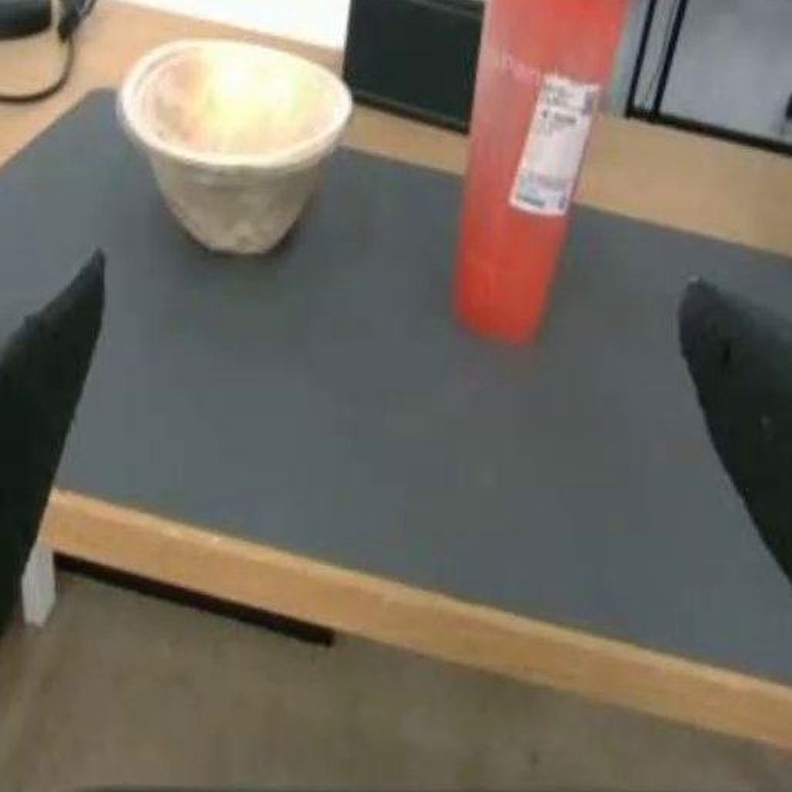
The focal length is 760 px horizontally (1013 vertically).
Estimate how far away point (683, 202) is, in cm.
69.3
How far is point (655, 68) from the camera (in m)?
3.079
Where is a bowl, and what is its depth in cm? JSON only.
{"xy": [238, 120], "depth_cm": 56.5}
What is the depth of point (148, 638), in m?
1.331
